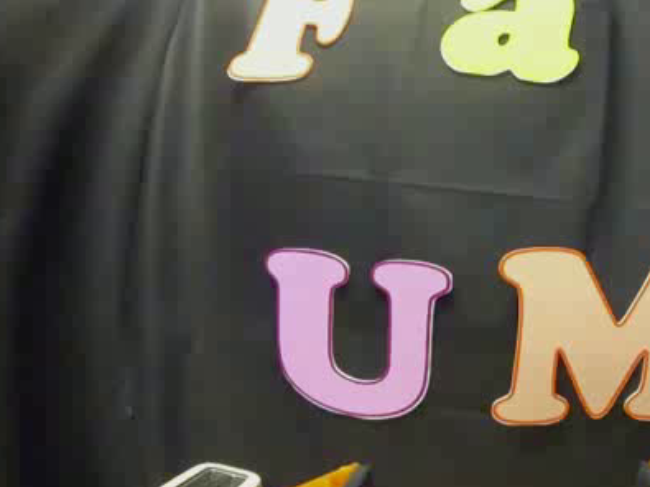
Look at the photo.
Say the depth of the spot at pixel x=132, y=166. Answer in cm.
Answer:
Roughly 101.6 cm.
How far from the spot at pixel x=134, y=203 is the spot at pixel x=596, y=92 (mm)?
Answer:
Best guess: 883 mm.
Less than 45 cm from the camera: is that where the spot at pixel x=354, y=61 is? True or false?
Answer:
False.
